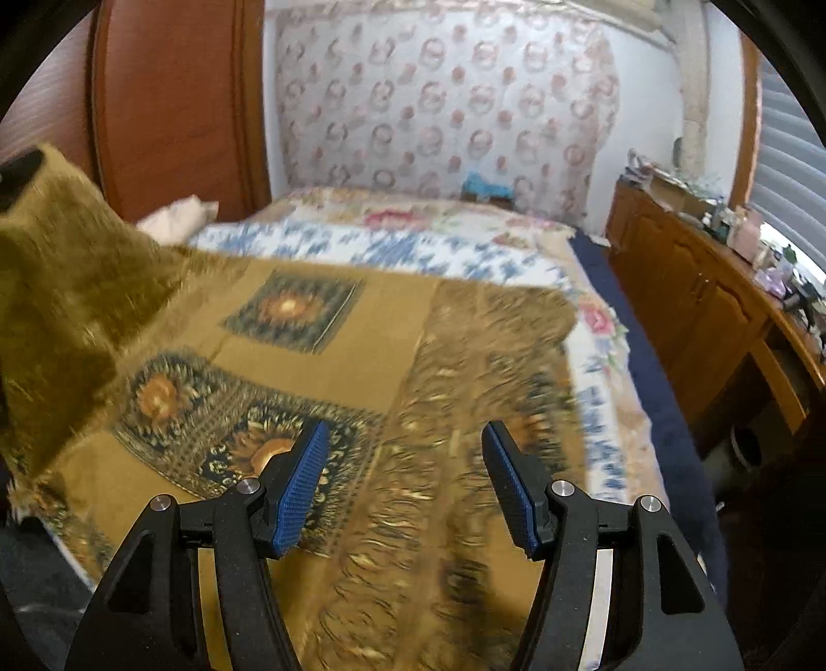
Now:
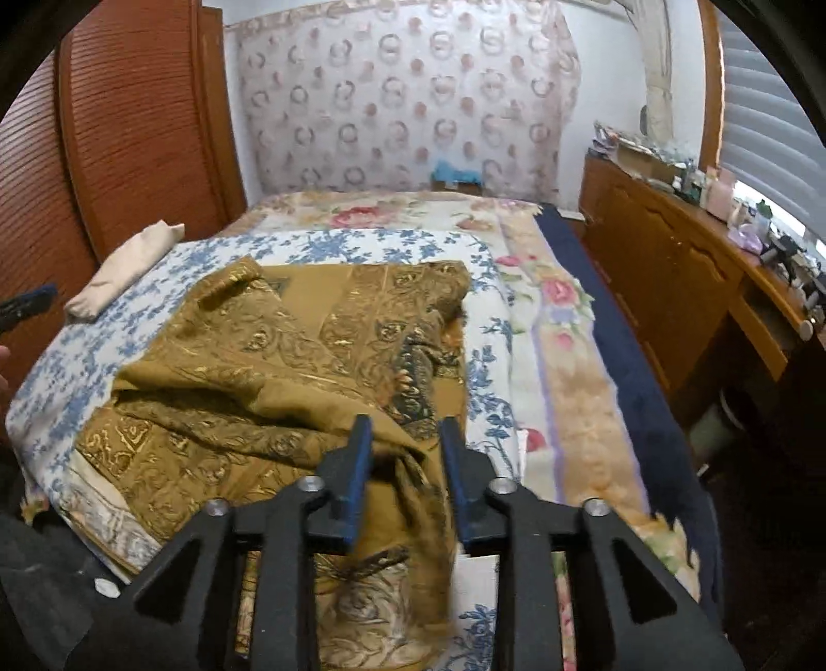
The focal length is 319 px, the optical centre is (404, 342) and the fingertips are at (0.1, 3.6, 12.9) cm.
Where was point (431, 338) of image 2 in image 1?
[555, 378]
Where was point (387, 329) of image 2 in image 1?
[500, 361]
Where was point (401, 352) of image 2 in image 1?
[530, 394]
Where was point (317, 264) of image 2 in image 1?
[387, 269]
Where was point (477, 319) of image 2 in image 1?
[578, 356]
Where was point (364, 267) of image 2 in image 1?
[449, 282]
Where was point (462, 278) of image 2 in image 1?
[570, 311]
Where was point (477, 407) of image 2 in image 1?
[592, 456]
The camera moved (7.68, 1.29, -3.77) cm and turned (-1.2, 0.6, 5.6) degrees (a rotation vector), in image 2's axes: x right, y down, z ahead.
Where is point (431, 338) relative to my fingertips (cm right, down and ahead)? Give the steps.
Match in image 1: (555, 378)
Lens distortion: too large to triangulate
Estimated depth ≈ 22.7 cm
Right of the camera = (x − centre x) × depth / focal length = (431 − 404) × 22.7 / 319 = 1.9 cm
Down from the camera = (y − centre y) × depth / focal length = (338 − 342) × 22.7 / 319 = -0.3 cm
From the fingertips = (right, down, depth) − fingertips = (1.9, -0.3, 22.7) − (0.1, 3.6, 12.9) = (1.8, -3.9, 9.8) cm
Between the fingers? no
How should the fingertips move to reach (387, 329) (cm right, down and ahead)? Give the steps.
Match in image 1: (500, 361)
Lens distortion: small
With the camera's turn undone = (500, 361) rotated by (1.2, -0.6, -5.6) degrees = (497, 345)
Shift in x = 497 − 387 = 110 px
Pixels from centre = 497 − 404 = 93 px
Depth = (focal length × move right − pixels from centre × move ahead) / shift = (319 × 7.68 − 93 × (-3.77)) / 110 = (2449.92 − (-350.61)) / 110 = 2800.53 / 110 = 25.5 cm
Right of the camera = (x − centre x) × depth / focal length = (387 − 404) × 25.5 / 319 = -1.4 cm
Down from the camera = (y − centre y) × depth / focal length = (329 − 342) × 25.5 / 319 = -1.0 cm
From the fingertips = (right, down, depth) − fingertips = (-1.4, -1.0, 25.5) − (0.1, 3.6, 12.9) = (-1.5, -4.6, 12.6) cm
Between the fingers? no
